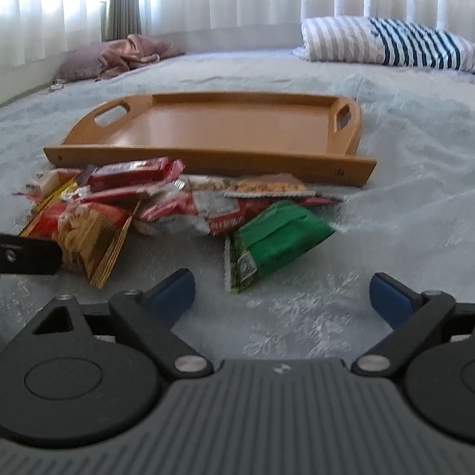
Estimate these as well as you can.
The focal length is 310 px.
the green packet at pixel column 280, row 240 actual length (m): 0.060
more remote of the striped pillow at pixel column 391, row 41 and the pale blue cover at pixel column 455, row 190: striped pillow
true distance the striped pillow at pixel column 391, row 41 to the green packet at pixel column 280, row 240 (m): 1.292
